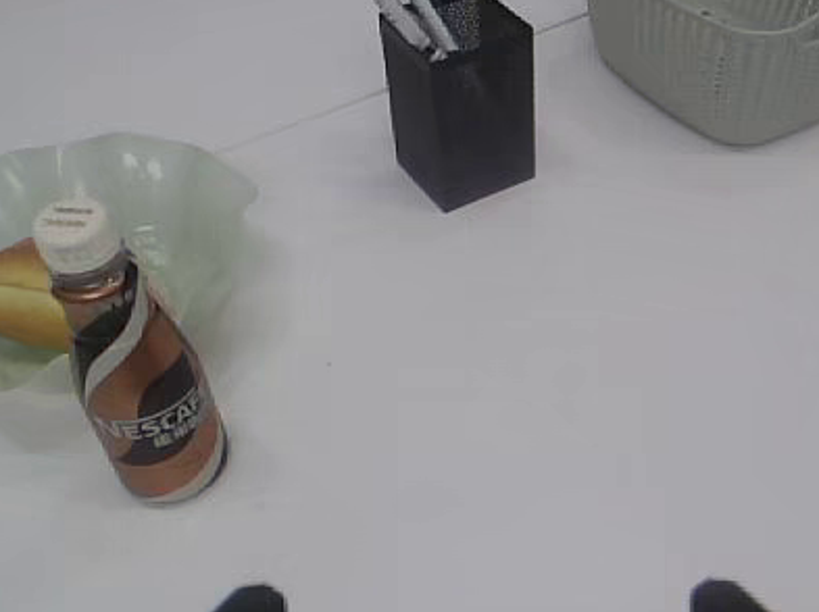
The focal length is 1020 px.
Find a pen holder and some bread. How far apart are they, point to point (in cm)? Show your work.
Pen holder: pixel (461, 107), depth ≈ 62.3 cm
Bread: pixel (9, 296), depth ≈ 56.4 cm
Offset across the image ≈ 27.5 cm
Depth offset = 62.3 - 56.4 = 5.9 cm
Straight-line distance = √(offset across the image² + depth offset²) = √(27.5² + 5.9²) = 28.1 cm
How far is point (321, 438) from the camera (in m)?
0.55
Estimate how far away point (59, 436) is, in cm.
56.2
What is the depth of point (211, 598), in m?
0.49
